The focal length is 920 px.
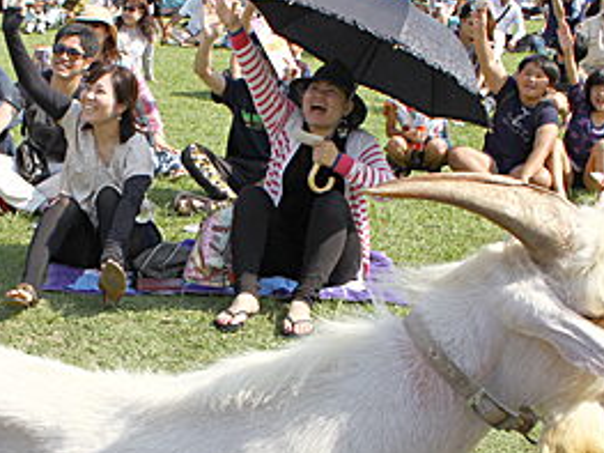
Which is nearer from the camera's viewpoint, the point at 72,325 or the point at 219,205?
the point at 72,325

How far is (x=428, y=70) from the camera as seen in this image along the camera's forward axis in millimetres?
5693

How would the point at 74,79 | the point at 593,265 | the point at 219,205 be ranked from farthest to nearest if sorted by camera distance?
the point at 219,205 > the point at 74,79 > the point at 593,265

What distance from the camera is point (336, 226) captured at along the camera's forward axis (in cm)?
615

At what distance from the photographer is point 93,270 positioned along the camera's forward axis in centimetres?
661

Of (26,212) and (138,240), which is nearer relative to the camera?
(138,240)

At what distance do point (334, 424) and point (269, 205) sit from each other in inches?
158

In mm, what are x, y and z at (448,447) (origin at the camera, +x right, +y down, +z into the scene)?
(360, 550, 2355)

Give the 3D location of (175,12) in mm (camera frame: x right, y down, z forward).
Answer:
(-2942, -4948, 21412)

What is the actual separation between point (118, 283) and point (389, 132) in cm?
471

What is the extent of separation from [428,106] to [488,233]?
269cm

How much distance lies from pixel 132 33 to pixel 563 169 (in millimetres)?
6507

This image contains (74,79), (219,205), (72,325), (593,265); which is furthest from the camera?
(219,205)

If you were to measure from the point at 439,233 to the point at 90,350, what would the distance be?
11.7 feet

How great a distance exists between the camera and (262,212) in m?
6.25

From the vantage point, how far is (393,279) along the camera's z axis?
101 inches

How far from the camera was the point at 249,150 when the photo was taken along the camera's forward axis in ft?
27.5

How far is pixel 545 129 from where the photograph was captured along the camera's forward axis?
338 inches

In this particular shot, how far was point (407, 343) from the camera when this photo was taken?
2418mm

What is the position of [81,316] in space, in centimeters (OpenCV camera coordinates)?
(-145, 59, 595)

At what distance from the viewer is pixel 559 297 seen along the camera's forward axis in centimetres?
223

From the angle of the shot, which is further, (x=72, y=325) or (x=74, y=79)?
(x=74, y=79)

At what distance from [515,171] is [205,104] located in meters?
5.64
